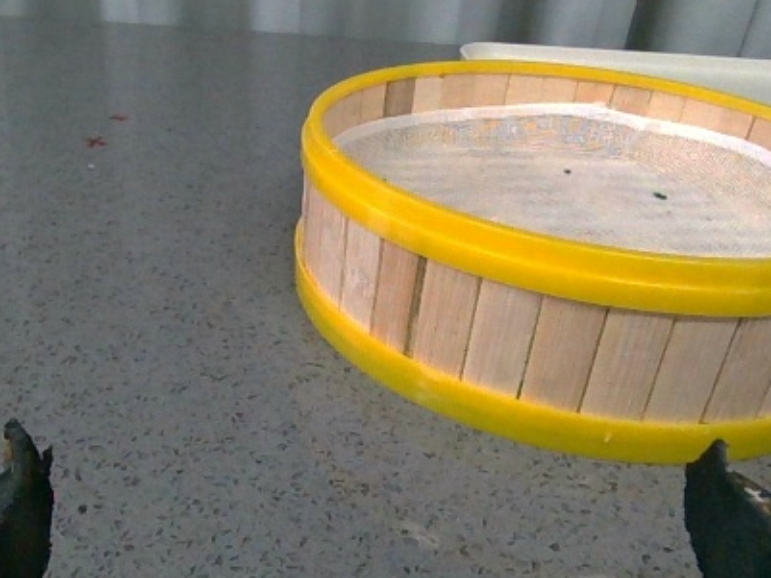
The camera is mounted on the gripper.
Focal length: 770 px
depth of the basket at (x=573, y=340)
Report lengths in inches.
Its depth is about 8.3 inches.
What's the horizontal offset of the basket from the tool tip in this view (inches)?
2.7 inches to the right, roughly.
